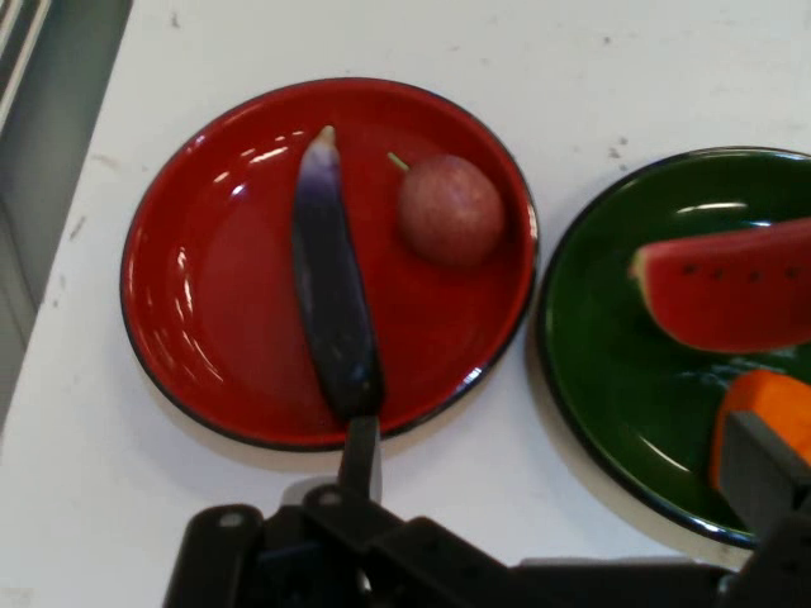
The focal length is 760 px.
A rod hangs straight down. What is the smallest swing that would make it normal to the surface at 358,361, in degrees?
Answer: 23 degrees.
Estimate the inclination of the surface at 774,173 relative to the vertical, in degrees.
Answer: 35 degrees.
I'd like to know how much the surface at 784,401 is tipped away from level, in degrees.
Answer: 9 degrees.
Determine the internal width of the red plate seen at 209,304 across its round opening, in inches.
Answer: 9 inches.
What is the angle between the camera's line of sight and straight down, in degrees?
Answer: 28 degrees.
